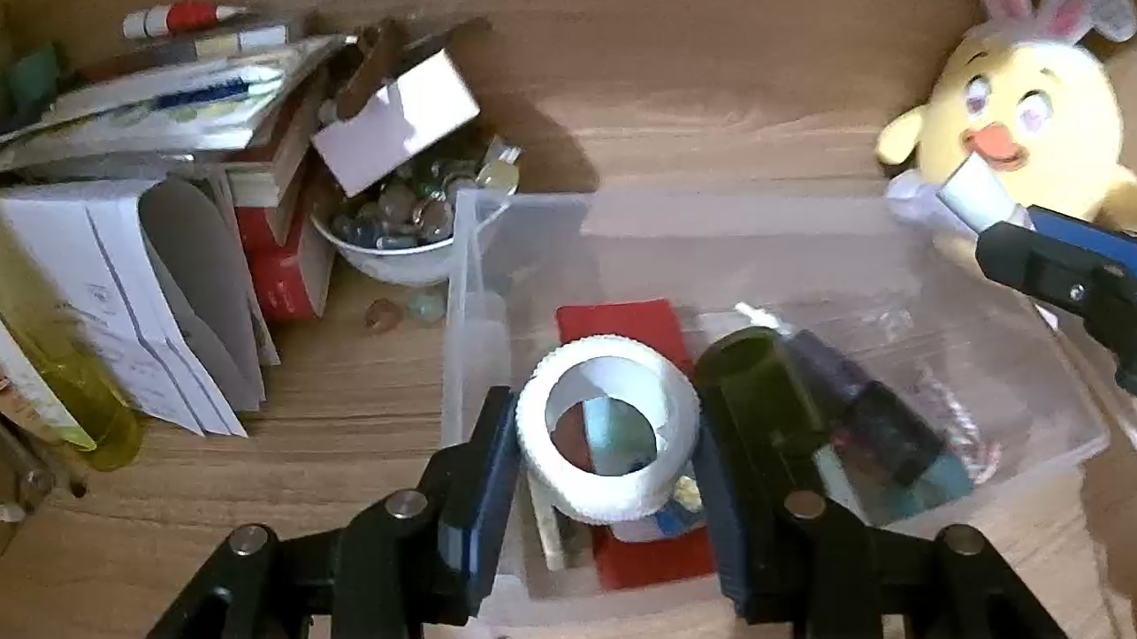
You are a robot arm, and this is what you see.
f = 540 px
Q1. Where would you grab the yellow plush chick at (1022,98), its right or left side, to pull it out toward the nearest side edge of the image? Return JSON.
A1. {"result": "right"}

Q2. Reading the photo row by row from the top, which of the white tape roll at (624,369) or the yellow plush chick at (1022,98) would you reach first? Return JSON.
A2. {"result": "the yellow plush chick"}

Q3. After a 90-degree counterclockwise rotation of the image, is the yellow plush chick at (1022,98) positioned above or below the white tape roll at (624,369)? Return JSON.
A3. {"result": "above"}

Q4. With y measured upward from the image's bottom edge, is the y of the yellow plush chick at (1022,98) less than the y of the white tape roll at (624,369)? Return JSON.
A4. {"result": "no"}

